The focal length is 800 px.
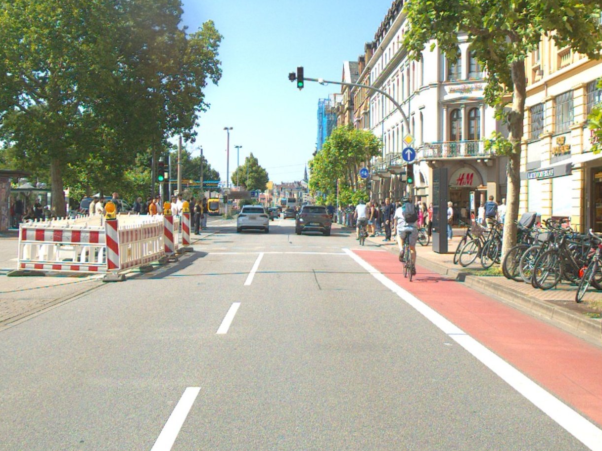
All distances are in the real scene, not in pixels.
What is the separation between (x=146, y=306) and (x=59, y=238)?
612 centimetres

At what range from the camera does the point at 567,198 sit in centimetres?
2679

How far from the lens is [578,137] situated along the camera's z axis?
25.4m

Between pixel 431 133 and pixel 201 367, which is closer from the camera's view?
pixel 201 367

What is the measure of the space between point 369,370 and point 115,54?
3807 centimetres

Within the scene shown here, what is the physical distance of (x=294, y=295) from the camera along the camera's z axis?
13437 mm

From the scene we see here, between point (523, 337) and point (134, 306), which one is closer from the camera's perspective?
point (523, 337)

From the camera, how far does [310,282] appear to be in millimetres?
15896

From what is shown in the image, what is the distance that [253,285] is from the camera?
15.3 meters

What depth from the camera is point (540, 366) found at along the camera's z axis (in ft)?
25.3

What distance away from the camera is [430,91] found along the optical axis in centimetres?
5304

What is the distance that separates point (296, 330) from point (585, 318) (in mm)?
3823

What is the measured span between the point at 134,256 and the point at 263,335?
33.0ft

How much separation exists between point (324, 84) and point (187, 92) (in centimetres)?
1585

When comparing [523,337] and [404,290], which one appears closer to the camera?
[523,337]

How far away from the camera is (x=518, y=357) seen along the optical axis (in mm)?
8179

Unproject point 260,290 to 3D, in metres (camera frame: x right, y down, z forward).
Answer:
(-0.73, 1.11, 14.34)

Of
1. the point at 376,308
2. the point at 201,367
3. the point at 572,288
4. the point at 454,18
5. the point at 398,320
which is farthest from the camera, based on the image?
the point at 454,18

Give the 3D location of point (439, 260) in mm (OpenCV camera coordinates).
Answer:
(3776, 895, 21840)

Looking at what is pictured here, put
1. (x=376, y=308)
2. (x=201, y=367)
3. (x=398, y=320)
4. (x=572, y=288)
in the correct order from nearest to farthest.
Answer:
(x=201, y=367) < (x=398, y=320) < (x=376, y=308) < (x=572, y=288)

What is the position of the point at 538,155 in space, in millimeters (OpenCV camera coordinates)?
(8907, -2498, 29766)

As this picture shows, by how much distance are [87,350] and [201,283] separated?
745 centimetres

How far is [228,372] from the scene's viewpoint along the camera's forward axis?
726 centimetres
